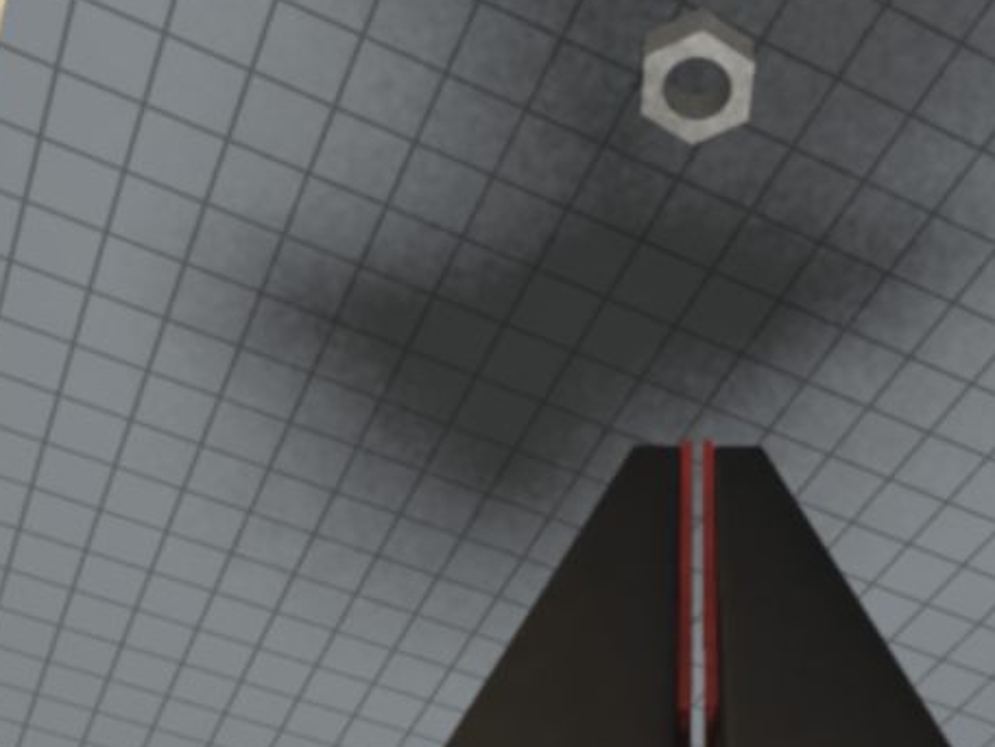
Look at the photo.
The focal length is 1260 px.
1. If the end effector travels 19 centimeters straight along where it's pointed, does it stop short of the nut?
Nope.
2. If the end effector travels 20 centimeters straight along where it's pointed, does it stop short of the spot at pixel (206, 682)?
Nope.
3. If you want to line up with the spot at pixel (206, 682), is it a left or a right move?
Left.
